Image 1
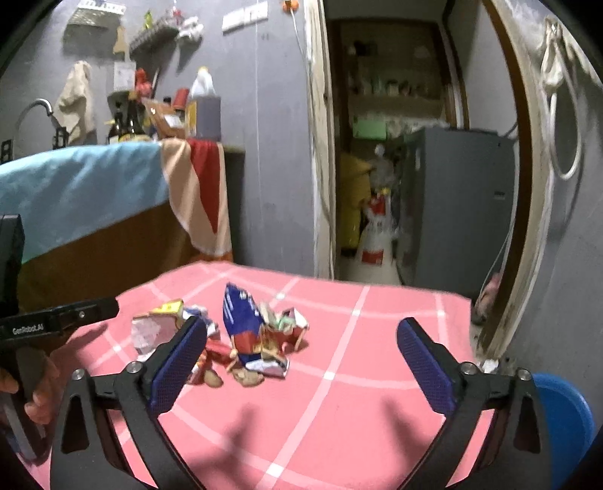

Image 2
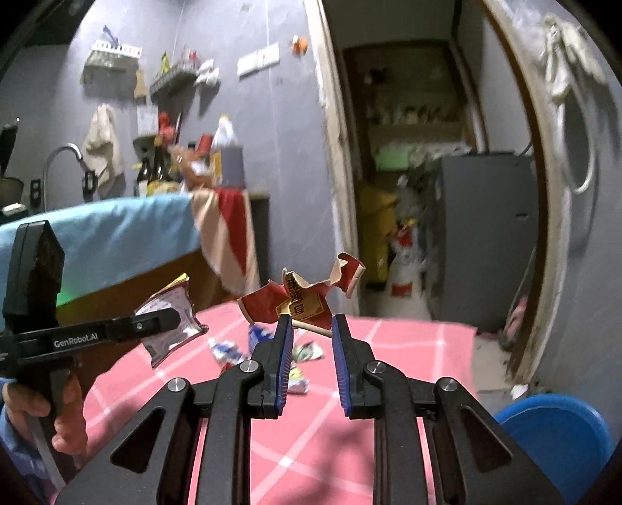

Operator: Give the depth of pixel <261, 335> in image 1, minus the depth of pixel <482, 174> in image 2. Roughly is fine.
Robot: -54 cm
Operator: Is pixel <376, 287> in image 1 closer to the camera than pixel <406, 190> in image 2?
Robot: yes
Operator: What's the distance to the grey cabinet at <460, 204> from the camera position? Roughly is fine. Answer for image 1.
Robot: 80 cm
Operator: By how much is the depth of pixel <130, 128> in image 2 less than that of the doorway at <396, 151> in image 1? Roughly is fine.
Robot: 63 cm
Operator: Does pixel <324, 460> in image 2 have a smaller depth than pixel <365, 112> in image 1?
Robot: yes
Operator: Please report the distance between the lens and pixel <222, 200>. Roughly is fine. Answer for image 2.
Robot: 54 cm
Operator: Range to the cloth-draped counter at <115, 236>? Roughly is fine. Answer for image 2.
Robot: 29 cm
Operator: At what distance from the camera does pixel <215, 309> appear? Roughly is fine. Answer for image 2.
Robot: 44 cm
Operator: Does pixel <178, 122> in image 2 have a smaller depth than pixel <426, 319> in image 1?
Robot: no
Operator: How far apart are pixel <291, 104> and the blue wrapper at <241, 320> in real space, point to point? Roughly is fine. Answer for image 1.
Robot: 58 cm
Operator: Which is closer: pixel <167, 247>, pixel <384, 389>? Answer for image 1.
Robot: pixel <384, 389>
